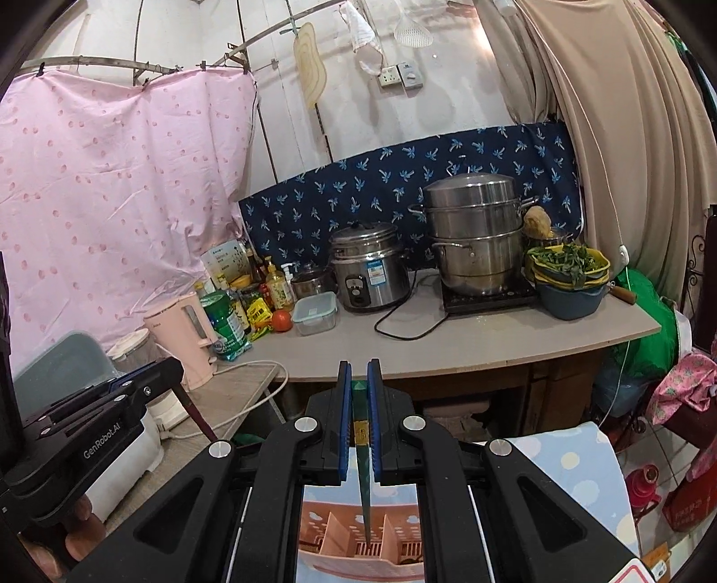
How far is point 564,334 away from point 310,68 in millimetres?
1155

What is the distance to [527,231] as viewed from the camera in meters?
0.736

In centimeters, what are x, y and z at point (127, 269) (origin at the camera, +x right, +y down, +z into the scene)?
(-69.5, -9.5, 61.1)

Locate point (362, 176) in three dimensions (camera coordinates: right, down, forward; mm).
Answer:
(7, -484, 997)

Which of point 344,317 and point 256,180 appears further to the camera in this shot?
point 256,180

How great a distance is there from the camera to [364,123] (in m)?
1.001

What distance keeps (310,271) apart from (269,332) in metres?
0.308

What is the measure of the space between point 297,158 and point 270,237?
384 mm

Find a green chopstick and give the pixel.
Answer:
[364, 485]

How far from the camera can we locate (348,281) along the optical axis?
34.58 inches

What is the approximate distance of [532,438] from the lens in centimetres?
36.6

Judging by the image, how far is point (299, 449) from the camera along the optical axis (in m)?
0.068

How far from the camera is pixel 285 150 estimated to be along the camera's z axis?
1.111 meters

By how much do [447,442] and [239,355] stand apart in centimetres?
90.1

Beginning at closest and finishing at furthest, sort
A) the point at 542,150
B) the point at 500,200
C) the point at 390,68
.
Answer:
the point at 500,200 → the point at 542,150 → the point at 390,68

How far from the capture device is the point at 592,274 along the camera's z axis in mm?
490

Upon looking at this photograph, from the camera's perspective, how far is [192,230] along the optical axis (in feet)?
3.029

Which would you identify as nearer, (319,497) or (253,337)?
(319,497)
